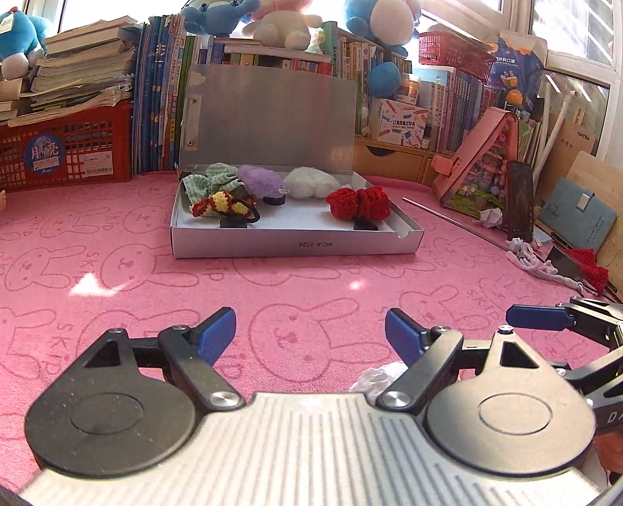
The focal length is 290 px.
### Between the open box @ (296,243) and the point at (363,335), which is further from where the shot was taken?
The open box @ (296,243)

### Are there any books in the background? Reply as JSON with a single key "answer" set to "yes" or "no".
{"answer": "yes"}

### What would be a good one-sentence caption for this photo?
A robotic gripper faces a box of colorful hair ties on a pink, bunny-patterned surface, with books and plush toys behind.

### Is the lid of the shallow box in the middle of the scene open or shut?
Open

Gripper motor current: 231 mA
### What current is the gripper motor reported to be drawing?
231 mA

